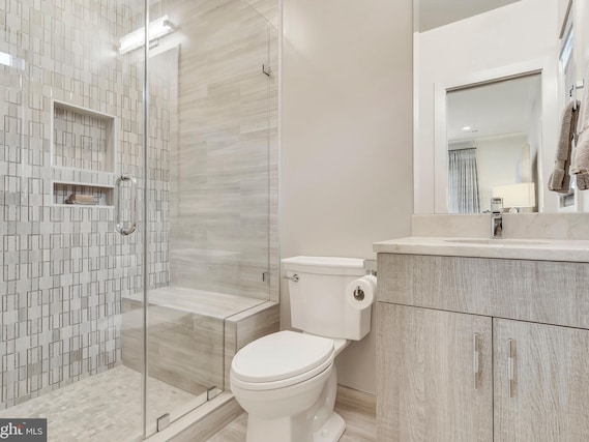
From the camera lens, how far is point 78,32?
1.77 meters

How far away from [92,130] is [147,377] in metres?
1.42

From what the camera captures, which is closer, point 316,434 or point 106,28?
point 316,434

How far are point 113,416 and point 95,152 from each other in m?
1.42

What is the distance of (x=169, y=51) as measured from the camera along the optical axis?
6.03 ft

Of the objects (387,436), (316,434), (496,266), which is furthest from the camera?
(316,434)

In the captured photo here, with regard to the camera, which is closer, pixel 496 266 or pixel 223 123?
pixel 496 266

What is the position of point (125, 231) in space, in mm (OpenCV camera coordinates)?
(-916, 57, 1747)

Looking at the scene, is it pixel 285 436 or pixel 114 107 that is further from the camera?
pixel 114 107

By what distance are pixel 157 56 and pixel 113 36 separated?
0.30m

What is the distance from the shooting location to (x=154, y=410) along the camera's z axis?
1.46m

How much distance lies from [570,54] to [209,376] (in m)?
2.21

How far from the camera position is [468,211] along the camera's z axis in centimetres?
142

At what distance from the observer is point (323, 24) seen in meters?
1.79

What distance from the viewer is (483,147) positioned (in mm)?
1414

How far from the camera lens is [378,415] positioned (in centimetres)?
108

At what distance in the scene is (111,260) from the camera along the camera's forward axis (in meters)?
1.83

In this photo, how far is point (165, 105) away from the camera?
189 centimetres

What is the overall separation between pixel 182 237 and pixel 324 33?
146 cm

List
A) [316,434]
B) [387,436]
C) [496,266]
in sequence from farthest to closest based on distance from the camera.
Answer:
1. [316,434]
2. [387,436]
3. [496,266]

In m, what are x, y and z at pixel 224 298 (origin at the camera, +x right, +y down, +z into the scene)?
(-0.43, 0.48, 1.95)

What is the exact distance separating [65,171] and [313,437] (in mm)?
1844

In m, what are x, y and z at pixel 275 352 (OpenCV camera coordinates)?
(-0.07, 0.54, 1.28)
